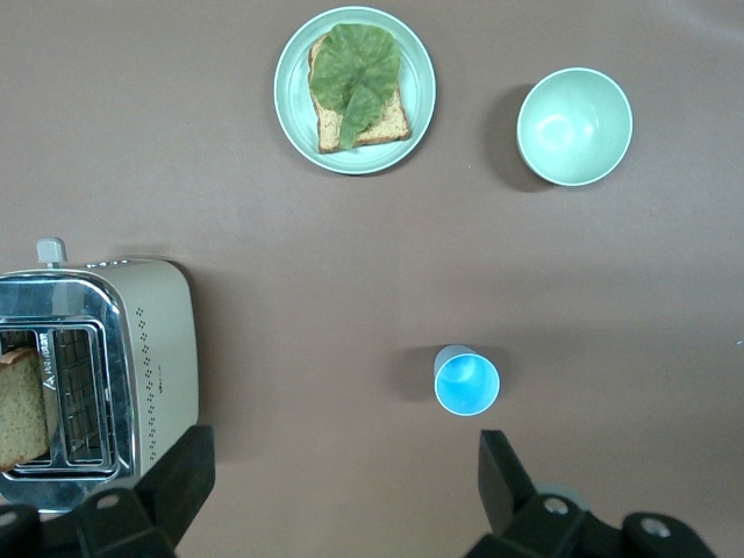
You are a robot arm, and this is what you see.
[request] How far is the sky-blue cup from the end effector fingertips?
[reply] 0.449 m.
